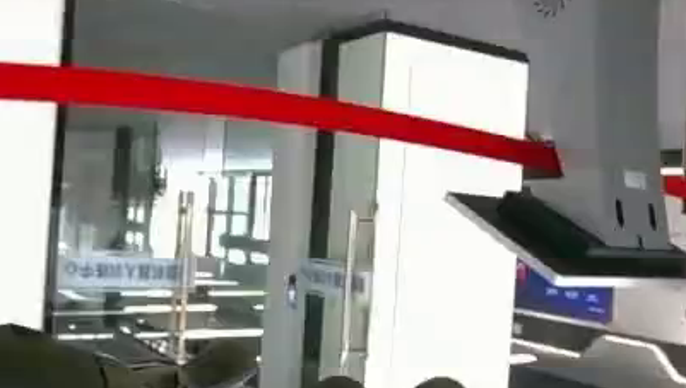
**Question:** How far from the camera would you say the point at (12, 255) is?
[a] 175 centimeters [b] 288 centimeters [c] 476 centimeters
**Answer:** [b]

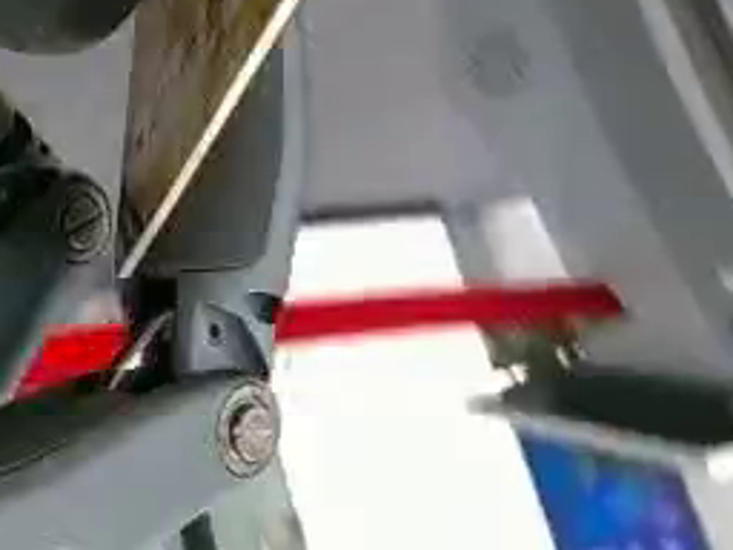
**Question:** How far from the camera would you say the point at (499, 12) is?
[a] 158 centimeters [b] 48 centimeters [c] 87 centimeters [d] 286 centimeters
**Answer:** [a]

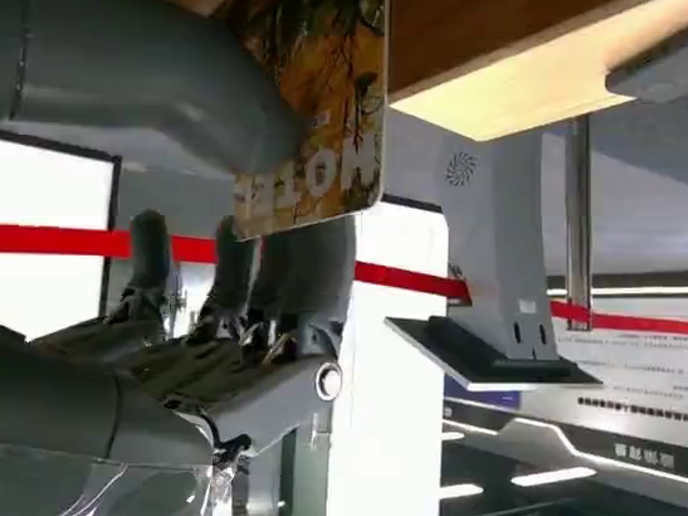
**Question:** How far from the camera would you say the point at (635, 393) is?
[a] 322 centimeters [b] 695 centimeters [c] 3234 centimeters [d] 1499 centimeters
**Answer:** [b]

